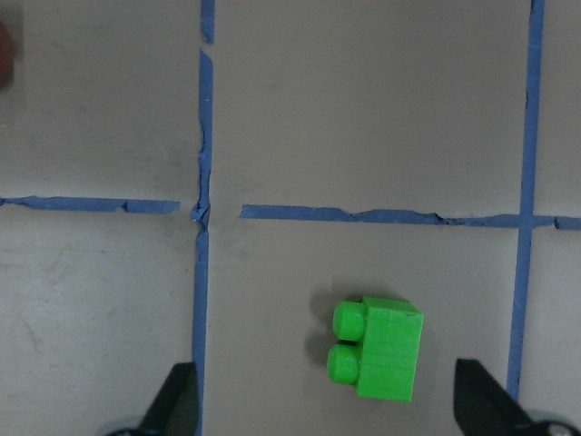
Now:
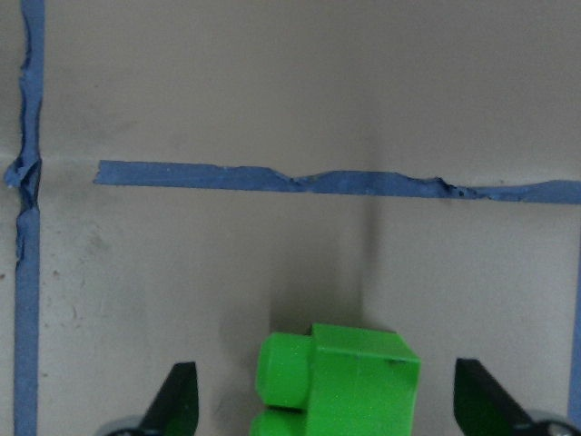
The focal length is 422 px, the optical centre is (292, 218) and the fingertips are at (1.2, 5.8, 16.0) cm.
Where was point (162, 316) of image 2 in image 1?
[276, 292]
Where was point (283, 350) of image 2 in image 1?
[350, 309]
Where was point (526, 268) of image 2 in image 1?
[486, 265]
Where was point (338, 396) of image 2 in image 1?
[379, 333]
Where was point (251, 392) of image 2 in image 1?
[328, 335]
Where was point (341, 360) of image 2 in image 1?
[381, 314]
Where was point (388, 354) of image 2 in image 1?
[406, 311]
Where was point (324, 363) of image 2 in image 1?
[372, 316]
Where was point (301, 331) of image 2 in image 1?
[357, 300]
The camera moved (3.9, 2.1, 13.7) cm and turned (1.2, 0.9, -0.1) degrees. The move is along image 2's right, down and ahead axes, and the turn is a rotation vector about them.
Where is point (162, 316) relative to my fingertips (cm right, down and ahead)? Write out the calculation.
Same point in image 1: (276, 292)
Lens distortion: small
With the camera's turn undone = (276, 292) rotated by (-1.2, -0.9, 0.1) degrees = (269, 301)
Shift in x = 269 - 162 = 107 px
Pixels from centre = 269 - 292 = -23 px
Depth = (focal length * move right - pixels from centre * move ahead) / shift = (422 * 3.9 - (-23) * 13.7) / 107 = (1645.8 - (-315.1)) / 107 = 1960.9 / 107 = 18.3 cm
Right of the camera = (x - centre x) * depth / focal length = (162 - 292) * 18.3 / 422 = -5.6 cm
Down from the camera = (y - centre y) * depth / focal length = (316 - 218) * 18.3 / 422 = 4.2 cm
From the fingertips = (right, down, depth) - fingertips = (-5.6, 4.2, 18.3) - (1.2, 5.8, 16.0) = (-6.8, -1.6, 2.3) cm
Between the fingers? no
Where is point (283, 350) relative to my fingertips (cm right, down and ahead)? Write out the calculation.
Same point in image 1: (350, 309)
Lens distortion: small
With the camera's turn undone = (350, 309) rotated by (-1.2, -0.9, 0.1) degrees = (343, 318)
Shift in x = 343 - 283 = 60 px
Pixels from centre = 343 - 292 = 51 px
Depth = (focal length * move right - pixels from centre * move ahead) / shift = (422 * 3.9 - 51 * 13.7) / 60 = (1645.8 - 698.7) / 60 = 947.1 / 60 = 15.8 cm
Right of the camera = (x - centre x) * depth / focal length = (283 - 292) * 15.8 / 422 = -0.3 cm
Down from the camera = (y - centre y) * depth / focal length = (350 - 218) * 15.8 / 422 = 4.9 cm
From the fingertips = (right, down, depth) - fingertips = (-0.3, 4.9, 15.8) - (1.2, 5.8, 16.0) = (-1.5, -0.9, -0.2) cm
Between the fingers? yes
